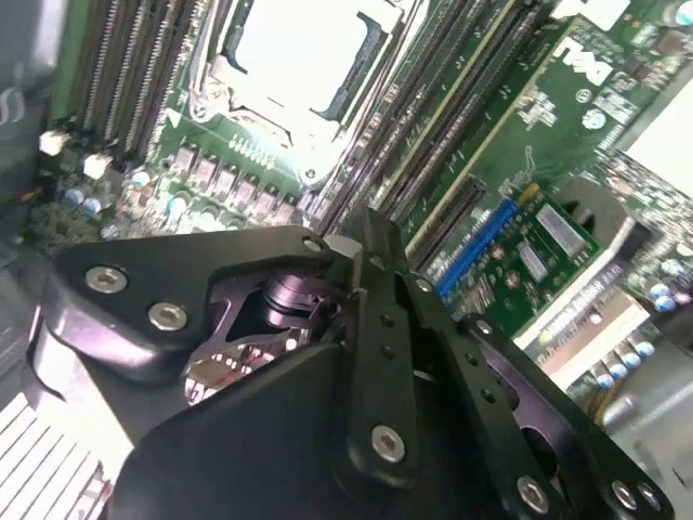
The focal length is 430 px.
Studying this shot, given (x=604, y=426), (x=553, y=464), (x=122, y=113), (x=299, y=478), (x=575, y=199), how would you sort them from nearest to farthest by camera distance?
(x=299, y=478)
(x=553, y=464)
(x=575, y=199)
(x=122, y=113)
(x=604, y=426)

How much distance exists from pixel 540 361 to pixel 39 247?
285 mm

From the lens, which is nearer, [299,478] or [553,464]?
[299,478]

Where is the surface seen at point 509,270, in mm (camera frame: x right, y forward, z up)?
(66, 172, -5)

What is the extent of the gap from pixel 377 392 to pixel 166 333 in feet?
0.120

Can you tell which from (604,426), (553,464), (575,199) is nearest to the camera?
(553,464)

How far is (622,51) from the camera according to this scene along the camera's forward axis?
0.547 ft

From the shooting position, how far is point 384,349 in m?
0.087

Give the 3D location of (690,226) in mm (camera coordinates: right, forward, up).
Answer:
(162, 198, 14)

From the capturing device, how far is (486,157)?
0.191m

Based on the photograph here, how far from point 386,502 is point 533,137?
0.557 ft

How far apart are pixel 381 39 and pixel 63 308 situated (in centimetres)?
14.9

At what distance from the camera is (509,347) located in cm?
11.9

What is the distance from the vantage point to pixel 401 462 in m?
0.063

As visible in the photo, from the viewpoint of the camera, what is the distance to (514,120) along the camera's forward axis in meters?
0.183

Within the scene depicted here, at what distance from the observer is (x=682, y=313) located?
0.207 meters

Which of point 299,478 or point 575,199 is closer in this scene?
point 299,478

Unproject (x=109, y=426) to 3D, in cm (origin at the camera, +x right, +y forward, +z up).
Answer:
(-3.6, 6.5, -2.6)

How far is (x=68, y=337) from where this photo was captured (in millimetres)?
69

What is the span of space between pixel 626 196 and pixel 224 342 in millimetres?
188

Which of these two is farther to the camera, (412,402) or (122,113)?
(122,113)

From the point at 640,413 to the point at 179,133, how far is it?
272 mm

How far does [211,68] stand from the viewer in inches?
6.94
